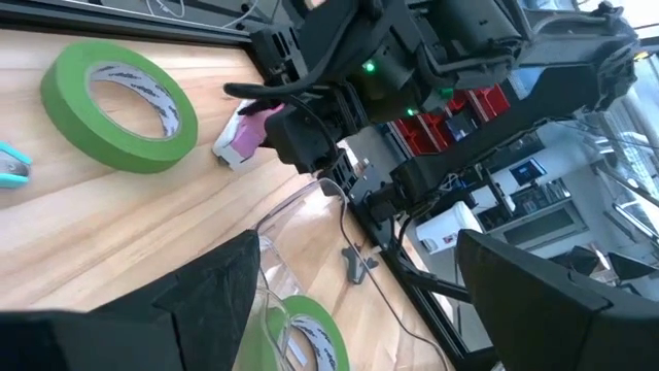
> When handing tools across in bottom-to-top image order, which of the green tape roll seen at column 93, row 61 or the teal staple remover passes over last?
The green tape roll
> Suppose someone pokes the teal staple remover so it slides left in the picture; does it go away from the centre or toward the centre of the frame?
Away from the centre
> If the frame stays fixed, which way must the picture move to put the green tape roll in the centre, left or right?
Right
